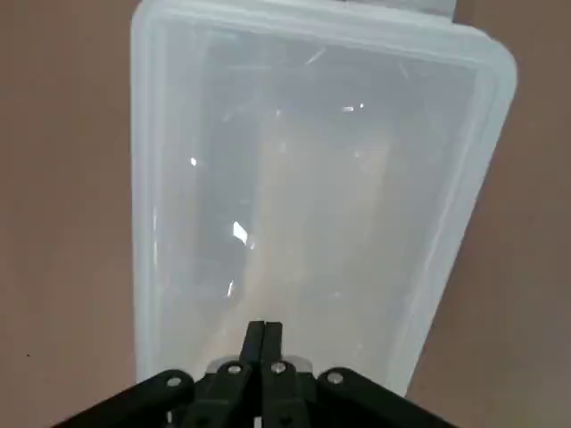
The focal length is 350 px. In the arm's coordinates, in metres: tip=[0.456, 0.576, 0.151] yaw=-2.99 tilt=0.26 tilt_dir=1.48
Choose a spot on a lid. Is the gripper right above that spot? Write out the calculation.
Lid: at (303, 178)
Spot straight below the gripper: (286, 228)
Gap right in the picture ≈ 0.013 m
Gap up in the picture ≈ 0.040 m
Picture right, in the arm's axes = (cos(yaw), sin(yaw)) = (cos(-2.99), sin(-2.99)) = (-0.989, -0.151)
Picture up, in the arm's axes = (-sin(yaw), cos(yaw)) = (0.151, -0.989)
Move = gap right × picture right + gap up × picture up = 0.013 × (-0.989, -0.151) + 0.040 × (0.151, -0.989) = (-0.007, -0.042) m
Goal = tip + move = (0.456, 0.576) + (-0.007, -0.042) = (0.449, 0.534) m
Distance to move = √((-0.007)² + (-0.042)²) = 0.043 m
Lined up (within 0.02 m)? 0.043 ≥ 0.02, so no
